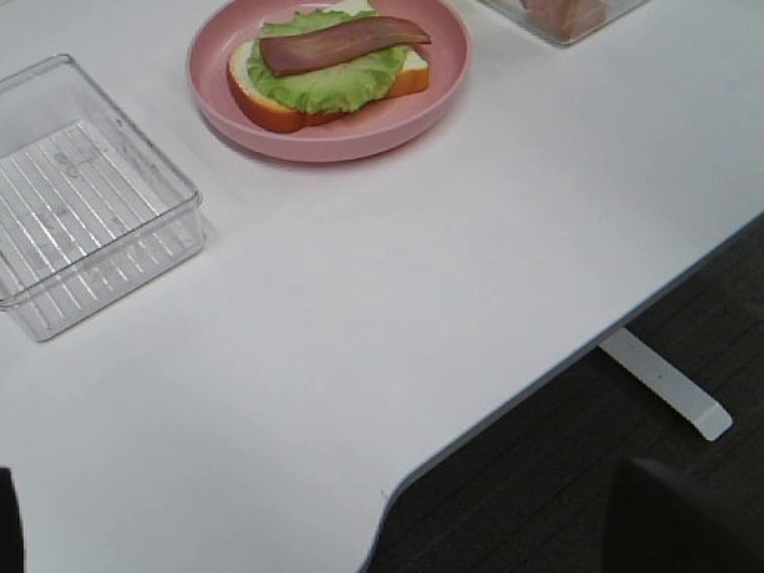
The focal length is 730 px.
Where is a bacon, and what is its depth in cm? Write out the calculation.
Position in the image: (334, 45)
Endpoints: (265, 59), (419, 26)
Apparent span = √((419 − 265)² + (59 − 26)²) = 157 px
True span ≈ 11.9 cm
Distance from the camera = focal length × true span / apparent span = 730 × 11.9 / 157 = 55.3 cm
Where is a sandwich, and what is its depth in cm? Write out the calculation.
Position in the image: (294, 77)
Endpoints: (232, 94), (422, 30)
Apparent span = √((422 − 232)² + (94 − 30)²) = 200 px
True span ≈ 14.9 cm
Distance from the camera = focal length × true span / apparent span = 730 × 14.9 / 200 = 54.4 cm
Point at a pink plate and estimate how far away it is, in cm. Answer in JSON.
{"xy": [385, 124], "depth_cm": 52.5}
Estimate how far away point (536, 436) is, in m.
1.146
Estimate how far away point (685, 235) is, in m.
0.456
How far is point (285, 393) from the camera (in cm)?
41.1
